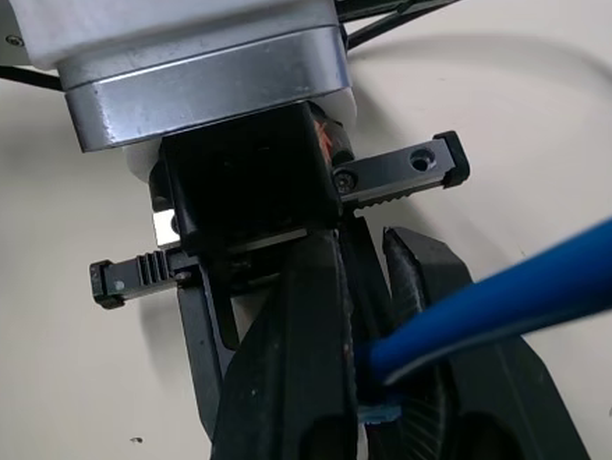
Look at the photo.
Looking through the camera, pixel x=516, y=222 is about 7.1 inches away.
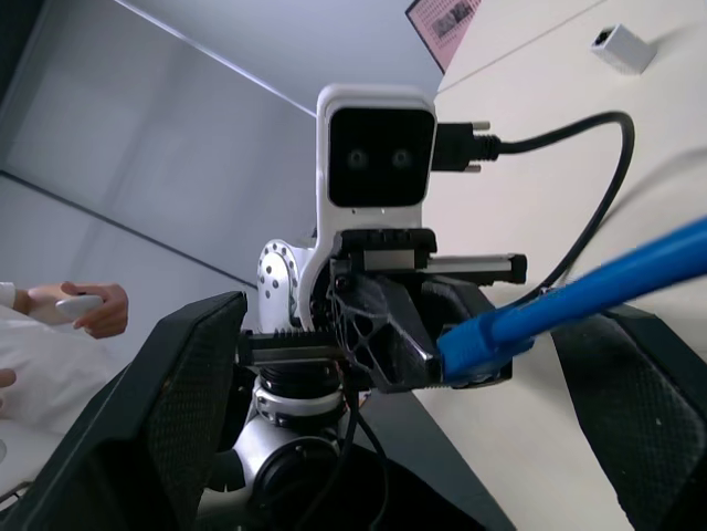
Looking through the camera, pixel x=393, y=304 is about 4.6 inches away.
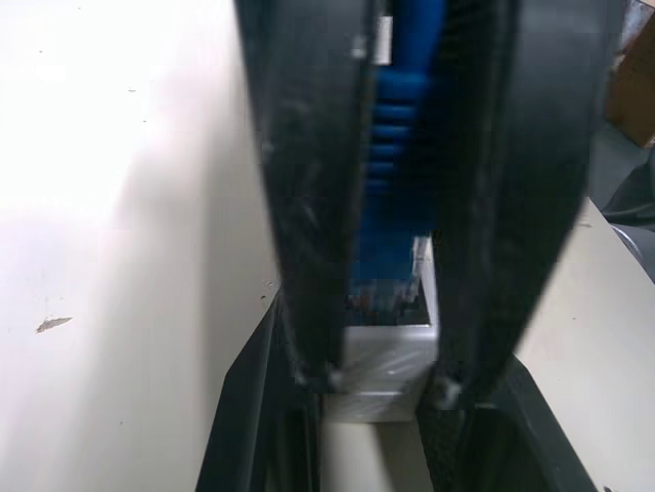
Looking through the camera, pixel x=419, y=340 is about 2.6 inches away.
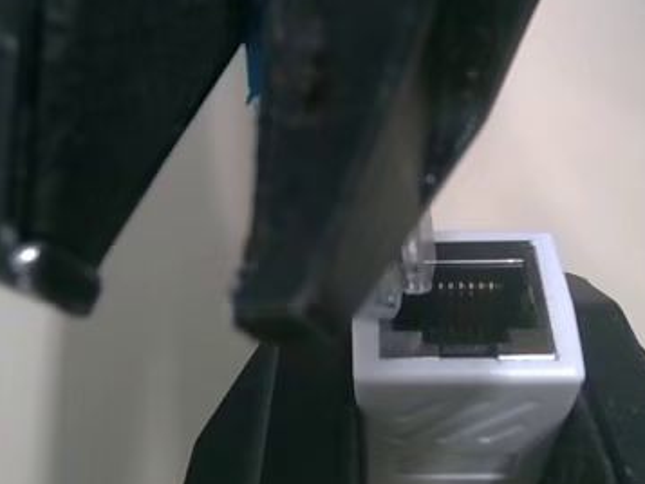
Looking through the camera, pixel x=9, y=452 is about 3.7 inches away.
